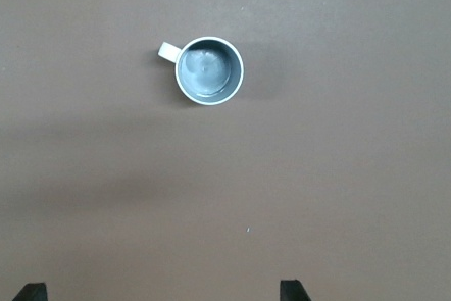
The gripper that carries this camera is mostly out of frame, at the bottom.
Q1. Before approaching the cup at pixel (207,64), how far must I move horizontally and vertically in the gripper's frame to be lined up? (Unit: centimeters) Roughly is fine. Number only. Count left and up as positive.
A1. (-4, 12)

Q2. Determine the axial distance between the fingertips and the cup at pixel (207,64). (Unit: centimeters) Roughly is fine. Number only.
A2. 41

